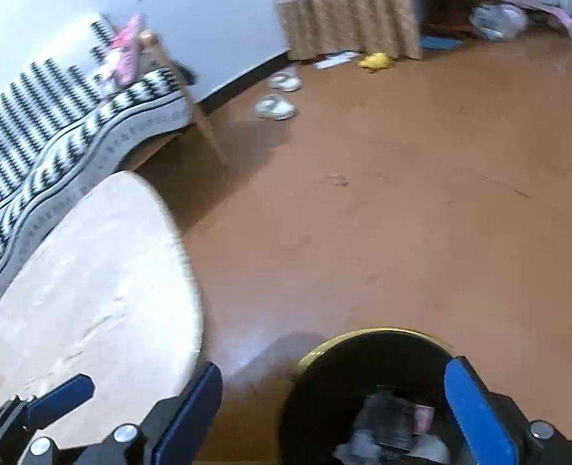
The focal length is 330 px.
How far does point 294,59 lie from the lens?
1.928m

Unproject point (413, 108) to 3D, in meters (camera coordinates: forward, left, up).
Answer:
(1.125, -0.460, 0.485)

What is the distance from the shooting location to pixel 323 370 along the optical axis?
1.301 ft

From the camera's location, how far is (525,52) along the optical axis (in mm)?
1254

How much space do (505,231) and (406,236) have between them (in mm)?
244

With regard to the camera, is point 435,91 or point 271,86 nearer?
point 435,91

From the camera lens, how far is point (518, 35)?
1430 mm

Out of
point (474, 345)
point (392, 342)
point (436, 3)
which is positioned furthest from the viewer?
point (436, 3)

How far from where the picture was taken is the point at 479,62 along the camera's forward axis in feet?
4.145

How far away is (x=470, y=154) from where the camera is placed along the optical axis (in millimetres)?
860

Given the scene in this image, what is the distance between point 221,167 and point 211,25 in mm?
1011

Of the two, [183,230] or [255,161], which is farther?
[255,161]

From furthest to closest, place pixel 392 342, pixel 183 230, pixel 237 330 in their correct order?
pixel 183 230
pixel 237 330
pixel 392 342

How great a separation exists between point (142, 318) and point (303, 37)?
1997 millimetres

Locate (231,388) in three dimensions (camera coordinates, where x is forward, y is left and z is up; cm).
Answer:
(65.9, 12.7, -33.4)

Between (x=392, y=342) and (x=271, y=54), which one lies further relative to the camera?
(x=271, y=54)

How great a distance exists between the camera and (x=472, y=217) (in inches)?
28.05

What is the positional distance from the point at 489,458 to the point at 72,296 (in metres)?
0.414

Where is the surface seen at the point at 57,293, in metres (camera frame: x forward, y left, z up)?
(0.358, 0.307, -0.066)

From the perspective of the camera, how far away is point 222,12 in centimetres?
160.6

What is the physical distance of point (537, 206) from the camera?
0.655 metres

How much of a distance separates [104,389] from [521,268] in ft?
2.445

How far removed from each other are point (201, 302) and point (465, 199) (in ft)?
2.431
